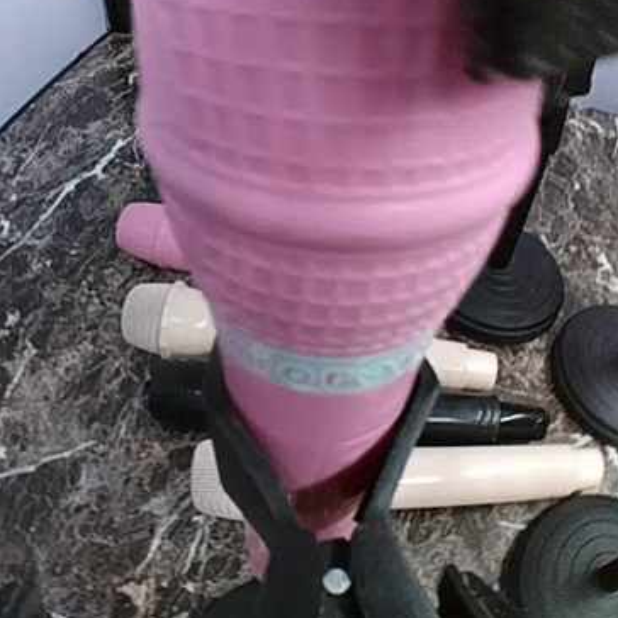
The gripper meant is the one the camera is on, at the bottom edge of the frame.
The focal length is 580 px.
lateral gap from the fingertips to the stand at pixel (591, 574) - right: 18.9 centimetres
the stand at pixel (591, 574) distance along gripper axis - 10.4 centimetres
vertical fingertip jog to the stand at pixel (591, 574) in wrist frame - down: 14.3 centimetres
